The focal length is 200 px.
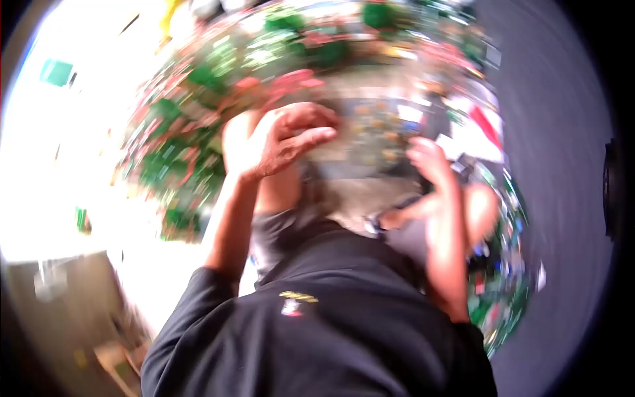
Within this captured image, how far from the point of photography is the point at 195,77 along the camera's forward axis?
0.679 meters

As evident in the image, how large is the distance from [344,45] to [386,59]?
23.3 centimetres

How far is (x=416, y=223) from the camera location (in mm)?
464

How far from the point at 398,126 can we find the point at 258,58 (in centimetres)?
61.0

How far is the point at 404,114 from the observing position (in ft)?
2.658

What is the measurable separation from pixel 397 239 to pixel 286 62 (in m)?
0.773

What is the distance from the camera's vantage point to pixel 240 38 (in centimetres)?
77.0

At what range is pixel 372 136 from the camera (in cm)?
68.4

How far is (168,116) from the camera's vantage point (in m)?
0.540

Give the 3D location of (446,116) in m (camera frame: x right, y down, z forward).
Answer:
(0.653, -0.350, 0.761)

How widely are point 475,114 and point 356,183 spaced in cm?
73.2

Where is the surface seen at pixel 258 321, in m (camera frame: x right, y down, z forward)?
(-0.052, 0.135, 0.174)

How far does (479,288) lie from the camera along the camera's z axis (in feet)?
1.983

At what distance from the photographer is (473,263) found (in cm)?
66.0

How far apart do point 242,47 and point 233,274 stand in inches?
37.31

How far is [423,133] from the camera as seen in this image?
2.593ft

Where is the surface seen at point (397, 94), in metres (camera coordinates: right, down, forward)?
(0.419, -0.455, 0.824)

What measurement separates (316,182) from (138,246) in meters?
0.921
